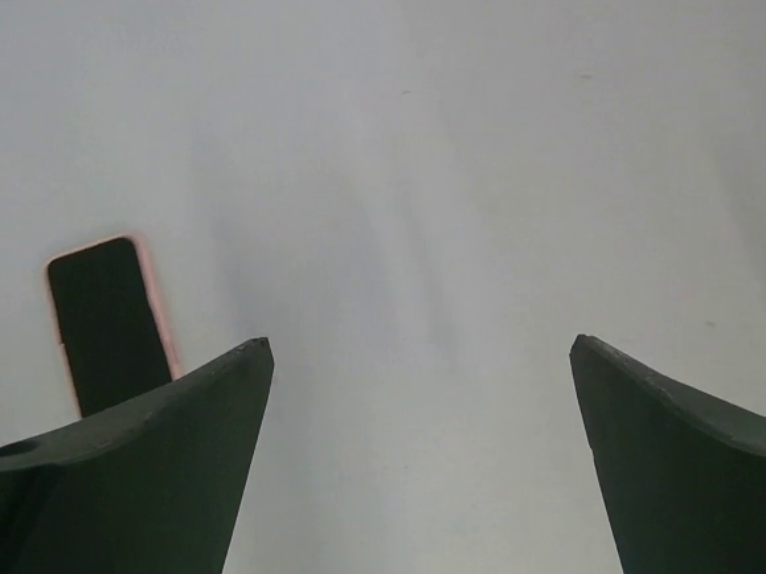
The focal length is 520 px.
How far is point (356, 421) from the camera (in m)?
0.372
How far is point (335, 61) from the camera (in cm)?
41.6
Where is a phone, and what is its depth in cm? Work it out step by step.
Position in the image: (113, 332)
Opposite edges: (58, 337), (163, 310)
Span in the image = sqrt((163 - 58)^2 + (337 - 310)^2) = 108 px
Real span ≈ 7.6 cm
Distance from the camera = focal length * real span / span in the image = 520 * 7.6 / 108 = 36.6 cm
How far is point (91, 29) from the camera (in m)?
0.413
